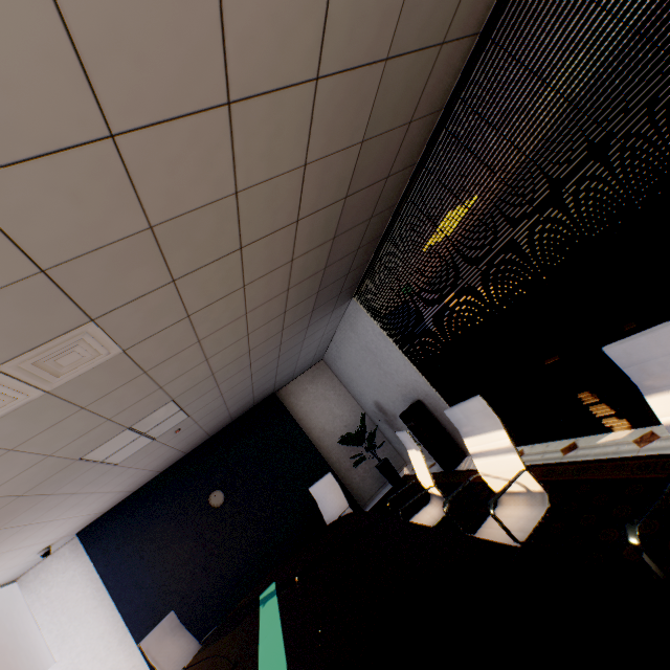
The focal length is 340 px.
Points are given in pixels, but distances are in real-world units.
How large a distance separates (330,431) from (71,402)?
5.41 meters

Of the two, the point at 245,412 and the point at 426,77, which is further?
the point at 245,412

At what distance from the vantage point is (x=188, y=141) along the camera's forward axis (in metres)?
1.48

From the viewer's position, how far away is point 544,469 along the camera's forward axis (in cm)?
333

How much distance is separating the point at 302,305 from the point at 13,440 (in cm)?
278

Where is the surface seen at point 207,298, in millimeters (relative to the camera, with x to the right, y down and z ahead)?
(-983, -279, 2590)

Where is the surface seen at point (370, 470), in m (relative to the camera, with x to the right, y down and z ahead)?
(0.75, 2.89, 7.14)

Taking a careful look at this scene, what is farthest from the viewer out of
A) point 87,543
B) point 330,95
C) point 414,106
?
point 87,543

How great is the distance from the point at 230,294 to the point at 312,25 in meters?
1.83

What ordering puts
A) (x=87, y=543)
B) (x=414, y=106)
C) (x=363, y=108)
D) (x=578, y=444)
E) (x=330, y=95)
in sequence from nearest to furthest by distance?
(x=330, y=95) → (x=363, y=108) → (x=414, y=106) → (x=578, y=444) → (x=87, y=543)

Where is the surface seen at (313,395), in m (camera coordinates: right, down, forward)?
(-0.48, 1.36, 7.56)

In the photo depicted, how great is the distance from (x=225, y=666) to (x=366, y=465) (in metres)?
4.76

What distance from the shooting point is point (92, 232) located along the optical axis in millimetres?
1524

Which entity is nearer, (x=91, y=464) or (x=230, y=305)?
(x=230, y=305)

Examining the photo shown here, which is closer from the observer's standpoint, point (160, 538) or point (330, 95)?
point (330, 95)

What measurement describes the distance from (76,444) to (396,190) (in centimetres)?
383

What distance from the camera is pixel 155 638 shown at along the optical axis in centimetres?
392

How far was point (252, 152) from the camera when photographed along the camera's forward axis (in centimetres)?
176

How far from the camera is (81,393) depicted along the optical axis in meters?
2.47

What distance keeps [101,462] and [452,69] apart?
502cm

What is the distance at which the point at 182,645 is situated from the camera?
13.1 feet

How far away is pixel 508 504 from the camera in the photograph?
7.86 ft

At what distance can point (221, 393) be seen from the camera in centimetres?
476
